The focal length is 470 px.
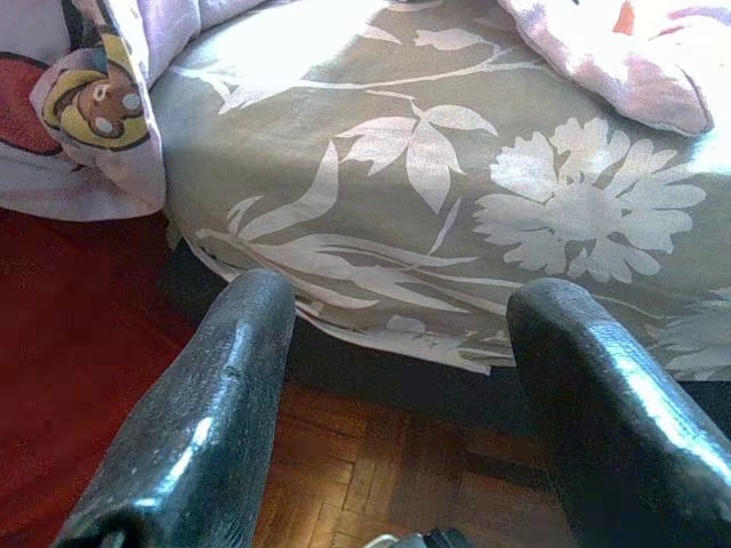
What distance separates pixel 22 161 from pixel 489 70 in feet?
1.008

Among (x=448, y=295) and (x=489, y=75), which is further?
(x=448, y=295)

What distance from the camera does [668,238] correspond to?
233mm

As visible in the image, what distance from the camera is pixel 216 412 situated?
0.058m

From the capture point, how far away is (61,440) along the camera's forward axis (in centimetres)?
43.9

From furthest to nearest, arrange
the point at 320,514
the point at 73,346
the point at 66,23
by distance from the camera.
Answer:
the point at 320,514, the point at 73,346, the point at 66,23

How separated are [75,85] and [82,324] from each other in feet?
0.809

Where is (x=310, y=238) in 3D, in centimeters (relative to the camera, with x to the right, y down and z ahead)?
(-4.0, -2.5, 31.9)

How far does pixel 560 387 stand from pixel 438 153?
0.200m

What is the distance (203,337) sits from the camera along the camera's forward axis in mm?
71

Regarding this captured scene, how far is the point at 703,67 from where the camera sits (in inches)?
8.40

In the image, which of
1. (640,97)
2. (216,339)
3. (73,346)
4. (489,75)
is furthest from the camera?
(73,346)

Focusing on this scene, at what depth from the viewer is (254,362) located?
68mm

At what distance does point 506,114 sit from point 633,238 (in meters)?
0.093

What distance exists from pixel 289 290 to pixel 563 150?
195 millimetres

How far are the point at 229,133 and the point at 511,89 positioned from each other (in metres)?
0.170

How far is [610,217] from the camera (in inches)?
9.32

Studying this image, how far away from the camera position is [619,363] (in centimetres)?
6.6

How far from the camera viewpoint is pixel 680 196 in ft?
0.735

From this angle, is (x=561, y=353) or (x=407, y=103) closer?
(x=561, y=353)

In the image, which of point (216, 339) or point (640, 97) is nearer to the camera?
point (216, 339)

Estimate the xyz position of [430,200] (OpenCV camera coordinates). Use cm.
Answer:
(3.6, -4.3, 26.6)

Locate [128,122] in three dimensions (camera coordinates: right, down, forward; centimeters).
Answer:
(-13.8, -8.7, 26.3)
